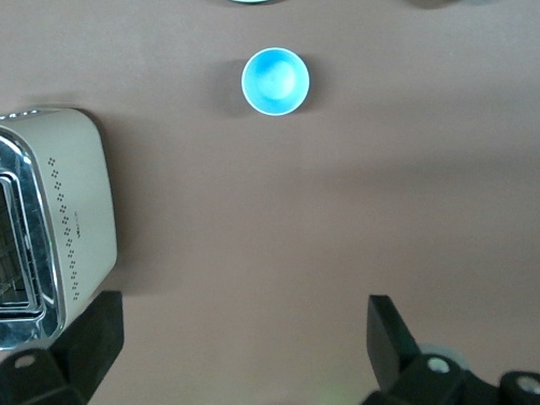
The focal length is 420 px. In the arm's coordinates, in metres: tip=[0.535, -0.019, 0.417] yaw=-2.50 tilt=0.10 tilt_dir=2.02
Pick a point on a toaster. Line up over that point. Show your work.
Toaster: pixel (24, 174)
Where the gripper would land: (270, 148)
Error right in the image ~ -0.240 m
Error up in the image ~ 0.007 m (as if seen from straight overhead; perspective puts the point's pixel below the landing spot)
Image right, in the arm's axes = (cos(yaw), sin(yaw)) = (cos(-2.50), sin(-2.50)) = (-0.801, -0.598)
Image up, in the arm's axes = (-sin(yaw), cos(yaw)) = (0.598, -0.801)
Move = error right * image right + error up * image up = -0.240 * (-0.801, -0.598) + 0.007 * (0.598, -0.801) = (0.196, 0.138) m
Target = tip + move = (0.535, -0.019) + (0.196, 0.138) = (0.731, 0.119) m
Distance to move = sqrt(0.196**2 + 0.138**2) = 0.240 m
Lined up already (within 0.02 m)? 0.240 >= 0.02, so no
